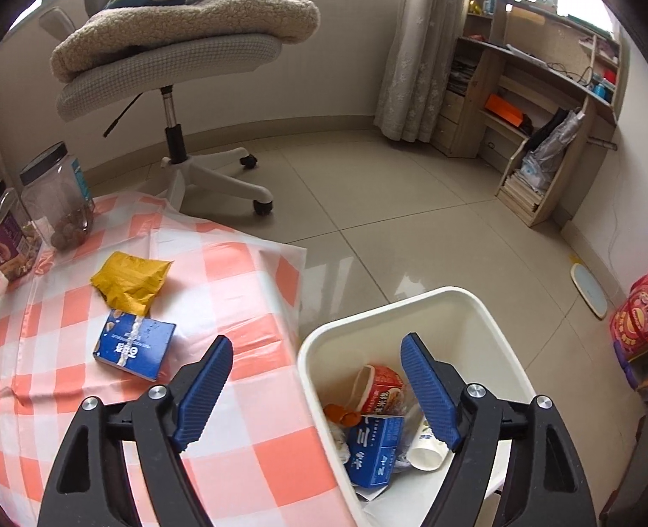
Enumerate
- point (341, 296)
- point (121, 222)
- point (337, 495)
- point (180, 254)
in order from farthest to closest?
point (341, 296) > point (121, 222) > point (180, 254) > point (337, 495)

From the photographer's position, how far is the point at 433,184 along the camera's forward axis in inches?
39.47

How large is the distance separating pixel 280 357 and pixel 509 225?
108.6 centimetres

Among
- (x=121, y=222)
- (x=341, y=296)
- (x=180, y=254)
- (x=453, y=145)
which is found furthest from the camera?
(x=453, y=145)

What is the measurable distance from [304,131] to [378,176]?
519 millimetres

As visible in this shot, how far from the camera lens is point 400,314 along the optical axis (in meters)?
0.264

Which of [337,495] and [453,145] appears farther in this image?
[453,145]

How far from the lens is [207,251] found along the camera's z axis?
0.288 meters

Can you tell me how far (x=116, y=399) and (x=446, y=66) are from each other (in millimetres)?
1542

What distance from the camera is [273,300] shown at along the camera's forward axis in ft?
0.856

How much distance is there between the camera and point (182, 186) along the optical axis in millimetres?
645

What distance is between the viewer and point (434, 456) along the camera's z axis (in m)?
0.250

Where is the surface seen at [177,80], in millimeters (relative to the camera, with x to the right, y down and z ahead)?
(-255, -328, 324)

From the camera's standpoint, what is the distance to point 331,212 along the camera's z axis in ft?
2.576

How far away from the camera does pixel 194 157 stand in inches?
26.46

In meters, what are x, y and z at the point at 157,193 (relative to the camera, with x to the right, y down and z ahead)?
(-0.492, -0.213, 0.644)

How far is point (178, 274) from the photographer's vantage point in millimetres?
259

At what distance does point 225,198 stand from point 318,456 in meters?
0.790

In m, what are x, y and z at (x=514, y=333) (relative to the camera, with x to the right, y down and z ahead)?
(0.513, 0.183, 0.546)

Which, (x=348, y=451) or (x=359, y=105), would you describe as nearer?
(x=348, y=451)

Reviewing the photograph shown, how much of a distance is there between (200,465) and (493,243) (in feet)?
3.195

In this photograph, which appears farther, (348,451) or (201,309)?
(348,451)

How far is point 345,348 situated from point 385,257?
0.452 metres
